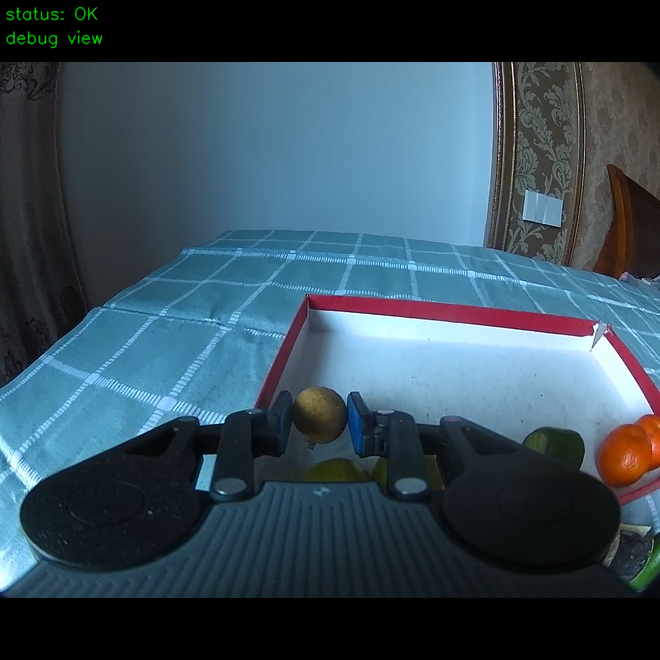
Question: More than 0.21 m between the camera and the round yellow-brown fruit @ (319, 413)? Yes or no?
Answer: no

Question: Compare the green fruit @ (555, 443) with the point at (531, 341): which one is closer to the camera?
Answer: the green fruit @ (555, 443)

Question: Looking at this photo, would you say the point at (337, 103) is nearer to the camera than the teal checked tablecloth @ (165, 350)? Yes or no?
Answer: no

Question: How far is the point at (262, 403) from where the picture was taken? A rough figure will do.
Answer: 0.16 m

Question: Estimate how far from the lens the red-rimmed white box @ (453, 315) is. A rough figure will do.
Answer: 0.25 m

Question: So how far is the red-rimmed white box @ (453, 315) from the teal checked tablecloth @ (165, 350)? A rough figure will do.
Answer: 0.26 m

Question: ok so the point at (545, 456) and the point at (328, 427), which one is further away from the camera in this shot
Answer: the point at (328, 427)

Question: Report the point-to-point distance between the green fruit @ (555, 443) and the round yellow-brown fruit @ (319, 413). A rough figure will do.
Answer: 0.13 m

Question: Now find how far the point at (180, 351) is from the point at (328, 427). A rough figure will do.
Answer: 0.17 m

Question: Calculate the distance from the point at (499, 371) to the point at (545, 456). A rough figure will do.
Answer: 0.18 m

